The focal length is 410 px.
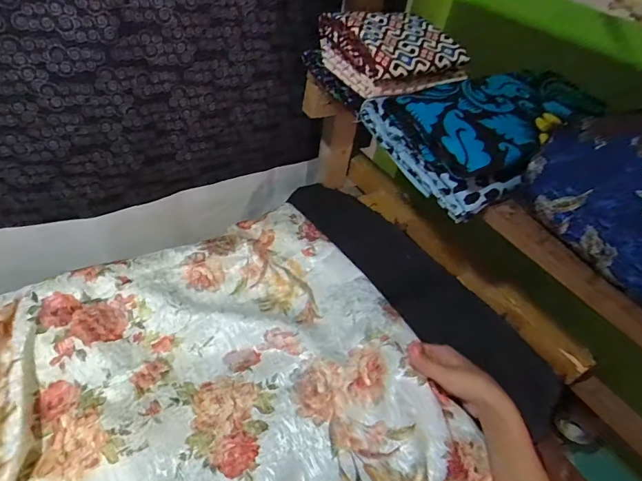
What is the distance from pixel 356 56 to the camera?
57.1 centimetres

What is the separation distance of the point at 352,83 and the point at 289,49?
0.20 m

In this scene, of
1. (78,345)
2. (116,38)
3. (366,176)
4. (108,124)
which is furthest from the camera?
(366,176)

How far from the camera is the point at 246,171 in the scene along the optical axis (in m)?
0.85

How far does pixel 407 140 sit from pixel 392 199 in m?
0.32

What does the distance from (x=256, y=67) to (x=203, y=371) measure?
1.690 feet

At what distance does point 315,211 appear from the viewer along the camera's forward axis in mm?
839

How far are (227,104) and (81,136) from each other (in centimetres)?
25.0

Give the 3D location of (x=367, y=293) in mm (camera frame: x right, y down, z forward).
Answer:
(64, 74, 587)

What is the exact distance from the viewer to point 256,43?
69.0cm

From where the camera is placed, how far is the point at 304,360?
54.0cm

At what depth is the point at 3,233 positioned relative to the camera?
0.72m

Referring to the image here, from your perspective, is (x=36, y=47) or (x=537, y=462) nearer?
(x=537, y=462)

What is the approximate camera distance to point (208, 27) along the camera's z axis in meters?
0.63

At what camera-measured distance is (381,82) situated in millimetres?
557

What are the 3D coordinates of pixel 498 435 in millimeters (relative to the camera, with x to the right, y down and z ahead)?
(186, 206, 454)

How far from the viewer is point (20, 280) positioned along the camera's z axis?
0.75m

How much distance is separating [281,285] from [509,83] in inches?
16.32

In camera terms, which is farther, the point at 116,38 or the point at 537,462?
the point at 116,38

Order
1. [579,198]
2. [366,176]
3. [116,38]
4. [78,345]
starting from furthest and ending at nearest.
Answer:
[366,176] > [116,38] > [78,345] > [579,198]

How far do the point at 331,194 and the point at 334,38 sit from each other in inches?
11.67

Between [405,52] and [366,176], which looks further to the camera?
[366,176]

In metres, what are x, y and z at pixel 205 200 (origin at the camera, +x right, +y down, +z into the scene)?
(-0.253, -0.086, 0.879)
